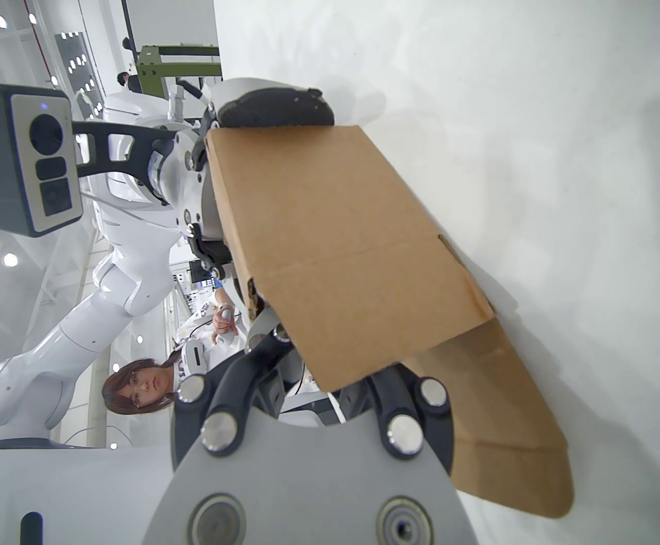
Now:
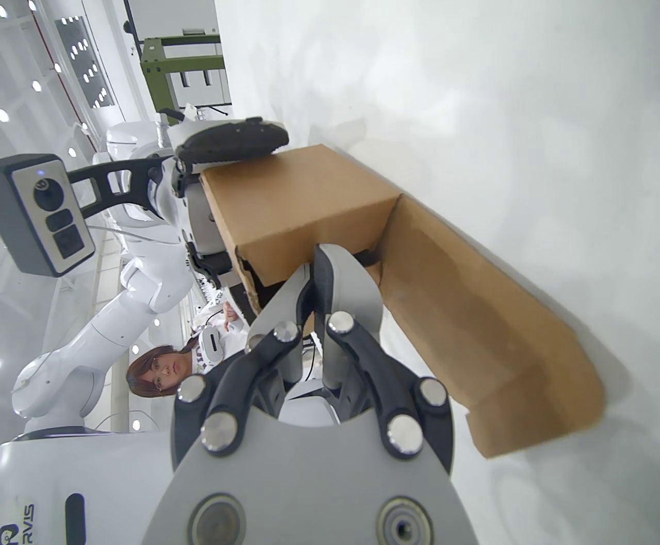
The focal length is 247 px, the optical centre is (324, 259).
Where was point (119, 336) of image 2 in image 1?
[90, 341]
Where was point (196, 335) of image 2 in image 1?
[179, 348]
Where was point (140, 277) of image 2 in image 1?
[116, 275]
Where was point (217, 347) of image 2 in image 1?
[201, 361]
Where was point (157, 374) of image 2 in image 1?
[135, 389]
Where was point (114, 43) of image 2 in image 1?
[112, 59]
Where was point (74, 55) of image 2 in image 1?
[72, 70]
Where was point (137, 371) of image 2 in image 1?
[114, 385]
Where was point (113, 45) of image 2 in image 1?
[111, 61]
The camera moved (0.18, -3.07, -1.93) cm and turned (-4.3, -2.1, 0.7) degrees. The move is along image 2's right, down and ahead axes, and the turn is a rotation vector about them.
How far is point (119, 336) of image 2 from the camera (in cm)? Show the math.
In image 1: (90, 341)
Lens distortion: too large to triangulate
Depth by eye ≈ 44.4 cm
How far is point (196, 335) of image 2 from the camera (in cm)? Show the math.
In image 1: (179, 348)
Lens distortion: small
Corrected for the turn = (179, 348) rotated by (4.3, 2.1, -0.7) degrees = (195, 328)
Disparity in y = 328 − 335 = -7 px, too small to triangulate
Depth by eye ≈ 102.1 cm
